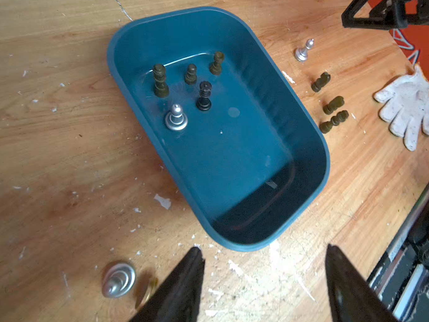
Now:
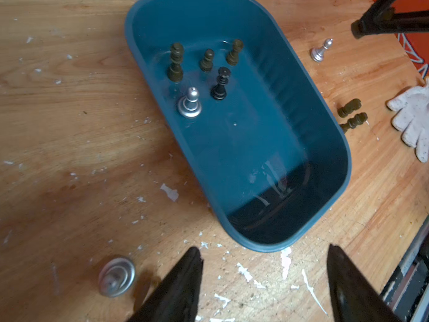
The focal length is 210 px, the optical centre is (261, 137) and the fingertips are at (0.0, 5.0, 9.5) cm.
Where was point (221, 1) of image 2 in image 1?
[199, 18]
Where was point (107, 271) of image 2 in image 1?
[110, 275]
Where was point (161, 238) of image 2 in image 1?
[157, 243]
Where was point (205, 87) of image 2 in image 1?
[191, 100]
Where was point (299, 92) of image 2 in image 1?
[280, 96]
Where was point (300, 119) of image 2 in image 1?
[283, 121]
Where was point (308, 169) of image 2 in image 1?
[293, 168]
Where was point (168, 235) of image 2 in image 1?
[163, 240]
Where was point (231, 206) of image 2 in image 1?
[218, 210]
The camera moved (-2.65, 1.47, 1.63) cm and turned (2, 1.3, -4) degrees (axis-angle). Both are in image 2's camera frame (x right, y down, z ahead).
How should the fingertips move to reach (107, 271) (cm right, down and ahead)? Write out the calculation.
Same point in image 1: (110, 275)
Lens distortion: small
Corrected for the turn = (110, 275) rotated by (-2, -1.3, 4) degrees = (89, 277)
Parallax in x = 89 − 107 = -18 px
Pixels from centre = 89 − 261 = -172 px
Depth = (focal length × move right − pixels from centre × move ahead) ÷ parallax = (210 × (-2.65) − (-172) × 1.63) ÷ (-18) = (-556.5 − (-280.36)) ÷ (-18) = -276.14 ÷ (-18) = 15.3 cm
Right of the camera ≈ -11.2 cm
Down from the camera ≈ 9.2 cm
From the fingertips = (right, down, depth) − fingertips = (-11.2, 9.2, 15.3) − (0.0, 5.0, 9.5) = (-11.2, 4.2, 5.8) cm
Between the fingers? no
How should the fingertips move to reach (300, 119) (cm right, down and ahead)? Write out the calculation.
Same point in image 1: (283, 121)
Lens distortion: small
Corrected for the turn = (283, 121) rotated by (-2, -1.3, 4) degrees = (279, 130)
Parallax in x = 279 − 300 = -21 px
Pixels from centre = 279 − 261 = 18 px
Depth = (focal length × move right − pixels from centre × move ahead) ÷ parallax = (210 × (-2.65) − 18 × 1.63) ÷ (-21) = (-556.5 − 29.34) ÷ (-21) = -585.84 ÷ (-21) = 27.9 cm
Right of the camera ≈ 5.2 cm
Down from the camera ≈ -2.2 cm
From the fingertips = (right, down, depth) − fingertips = (5.2, -2.2, 27.9) − (0.0, 5.0, 9.5) = (5.2, -7.2, 18.4) cm
Between the fingers? no
